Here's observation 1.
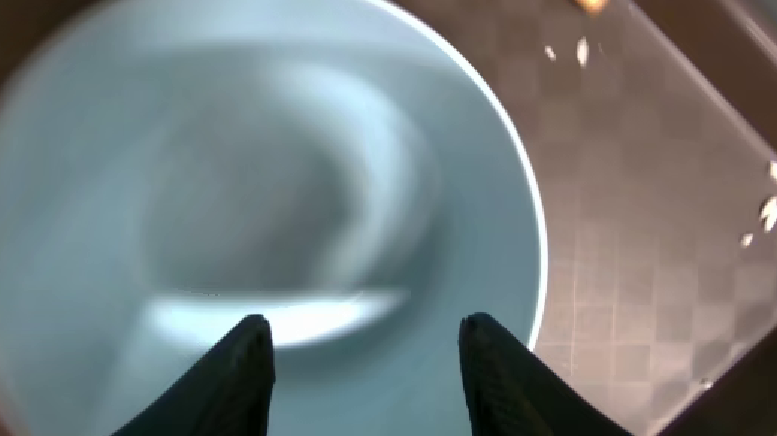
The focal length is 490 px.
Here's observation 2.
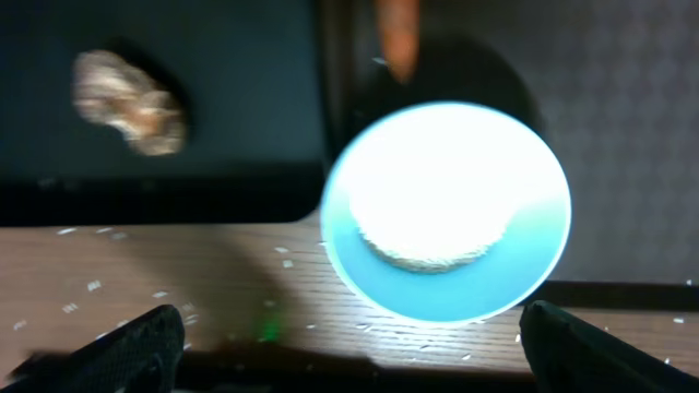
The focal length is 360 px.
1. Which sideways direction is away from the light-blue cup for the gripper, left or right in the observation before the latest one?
Right
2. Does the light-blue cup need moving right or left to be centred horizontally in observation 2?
Left
